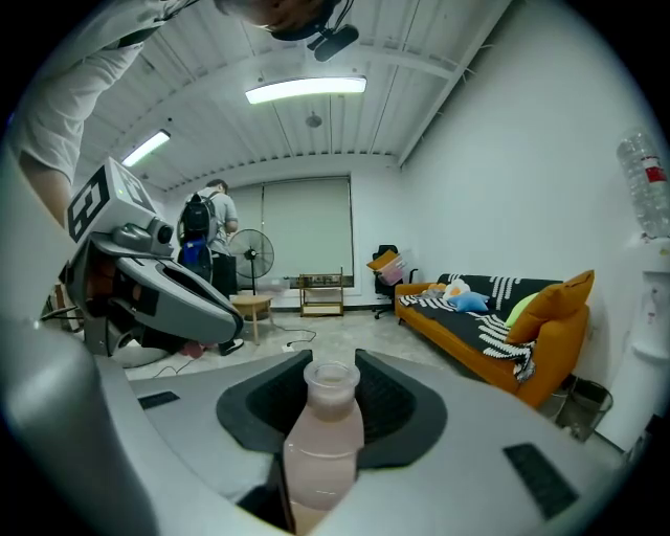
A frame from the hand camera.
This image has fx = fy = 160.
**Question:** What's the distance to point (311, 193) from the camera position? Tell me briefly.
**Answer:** Roughly 2.92 m from the viewpoint.

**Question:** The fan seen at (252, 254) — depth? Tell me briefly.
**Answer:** Looks like 2.51 m.

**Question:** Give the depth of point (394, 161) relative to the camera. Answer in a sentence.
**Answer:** It's about 2.75 m away.

